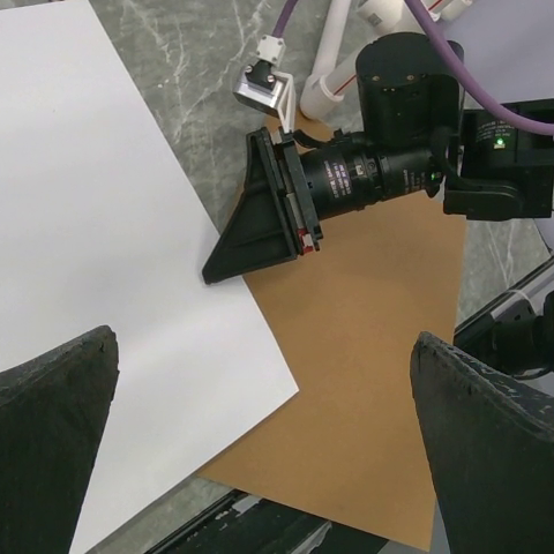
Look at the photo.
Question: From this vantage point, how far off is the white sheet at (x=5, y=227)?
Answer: about 14.6 in

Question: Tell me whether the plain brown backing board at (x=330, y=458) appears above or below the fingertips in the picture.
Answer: below

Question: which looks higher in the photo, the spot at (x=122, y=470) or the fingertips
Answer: the fingertips

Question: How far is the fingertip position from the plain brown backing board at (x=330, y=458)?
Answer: about 13.5 in

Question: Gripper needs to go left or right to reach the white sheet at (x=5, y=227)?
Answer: left

